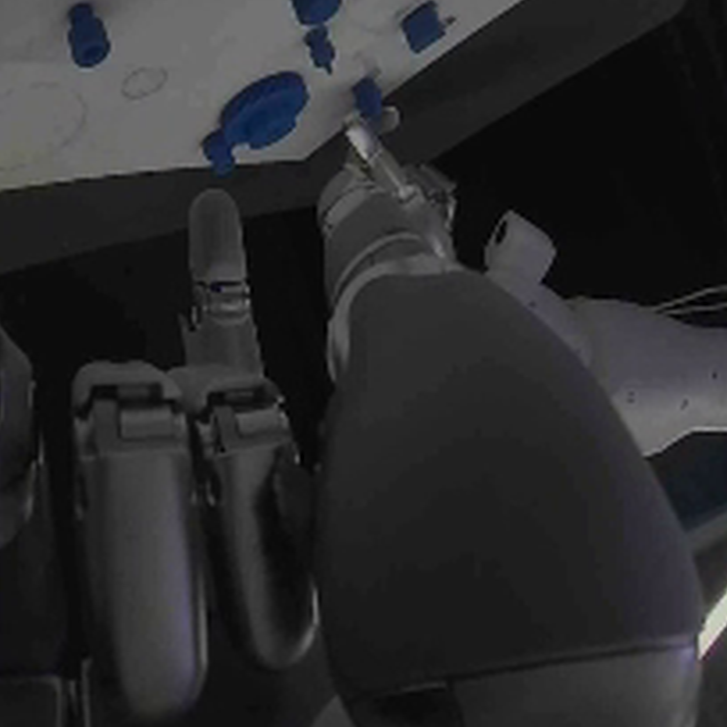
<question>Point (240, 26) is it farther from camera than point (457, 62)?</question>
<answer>No.</answer>
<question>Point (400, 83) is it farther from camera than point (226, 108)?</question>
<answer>Yes.</answer>
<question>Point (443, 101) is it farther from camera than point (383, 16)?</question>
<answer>Yes.</answer>
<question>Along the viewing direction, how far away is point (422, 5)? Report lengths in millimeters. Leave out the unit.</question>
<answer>263</answer>
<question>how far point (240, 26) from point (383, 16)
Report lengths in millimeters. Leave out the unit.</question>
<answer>102</answer>
